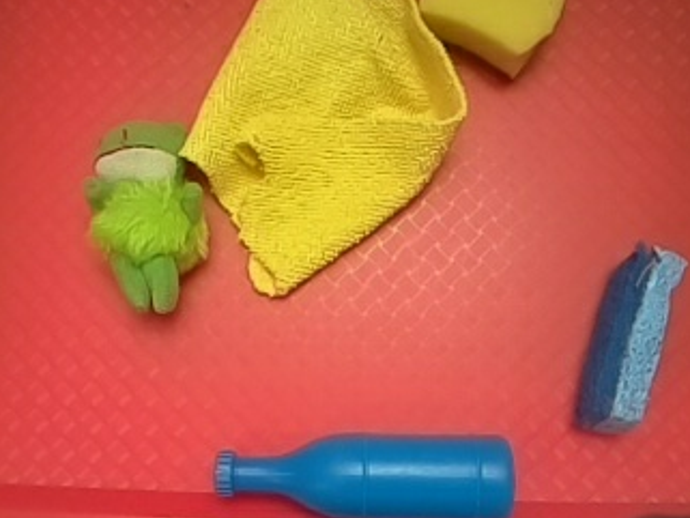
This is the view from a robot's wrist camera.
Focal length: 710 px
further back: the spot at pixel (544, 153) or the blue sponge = The spot at pixel (544, 153).
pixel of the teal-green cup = Not in view.
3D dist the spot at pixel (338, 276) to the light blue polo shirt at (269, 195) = Not in this picture.
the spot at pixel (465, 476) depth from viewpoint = 26 cm.
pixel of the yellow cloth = (332, 127)
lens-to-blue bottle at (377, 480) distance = 26 cm.
